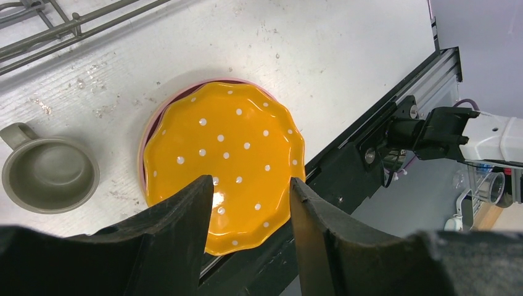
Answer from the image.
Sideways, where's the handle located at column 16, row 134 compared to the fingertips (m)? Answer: The lateral move that lines the hand up with the handle located at column 16, row 134 is 0.195m to the left.
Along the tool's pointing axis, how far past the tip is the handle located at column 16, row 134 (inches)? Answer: Along where the gripper points, the separation between its tips and the handle located at column 16, row 134 is 2.5in.
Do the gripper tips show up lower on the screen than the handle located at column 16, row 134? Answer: Yes.
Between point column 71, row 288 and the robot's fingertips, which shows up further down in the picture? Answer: In the picture, point column 71, row 288 appears further down.
